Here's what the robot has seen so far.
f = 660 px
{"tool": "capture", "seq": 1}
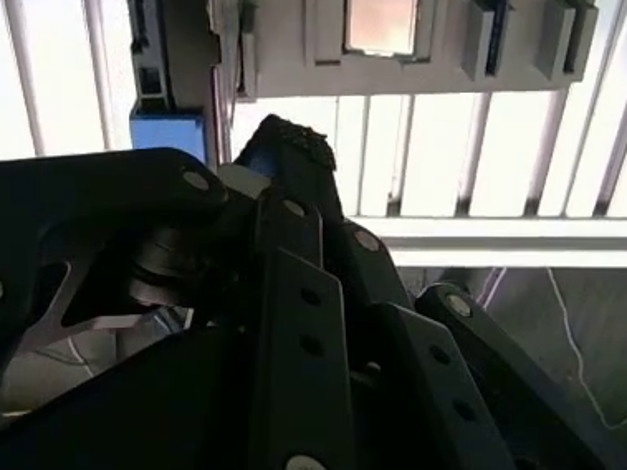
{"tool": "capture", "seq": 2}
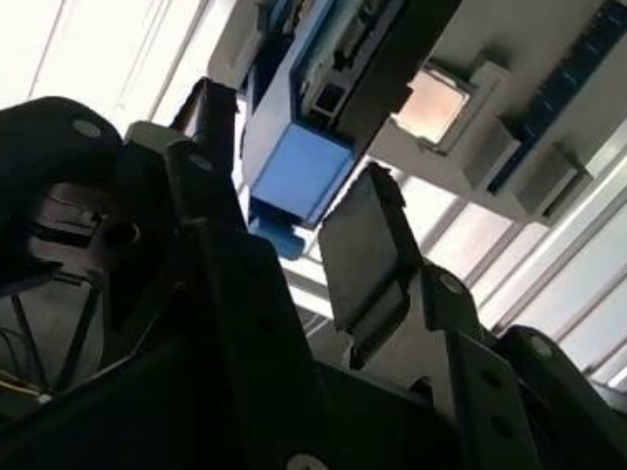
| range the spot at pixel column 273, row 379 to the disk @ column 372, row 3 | 12 centimeters |
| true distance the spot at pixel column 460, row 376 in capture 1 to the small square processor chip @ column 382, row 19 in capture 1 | 24 centimeters |
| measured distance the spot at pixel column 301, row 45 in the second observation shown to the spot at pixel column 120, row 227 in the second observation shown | 12 centimeters |
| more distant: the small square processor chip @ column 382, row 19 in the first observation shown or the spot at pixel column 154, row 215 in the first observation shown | The small square processor chip @ column 382, row 19 in the first observation shown |
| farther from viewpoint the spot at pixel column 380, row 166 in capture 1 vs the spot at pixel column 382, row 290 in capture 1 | The spot at pixel column 380, row 166 in capture 1 |
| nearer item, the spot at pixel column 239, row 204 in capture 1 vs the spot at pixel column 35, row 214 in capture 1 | The spot at pixel column 35, row 214 in capture 1 |
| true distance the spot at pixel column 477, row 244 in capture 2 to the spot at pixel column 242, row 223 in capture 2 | 32 centimeters |
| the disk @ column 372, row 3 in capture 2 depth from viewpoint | 17 centimeters |
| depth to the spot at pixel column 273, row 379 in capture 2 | 7 centimeters |
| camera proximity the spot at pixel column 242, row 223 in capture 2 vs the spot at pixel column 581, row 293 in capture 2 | The spot at pixel column 242, row 223 in capture 2 |
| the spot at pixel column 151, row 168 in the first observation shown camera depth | 11 centimeters |
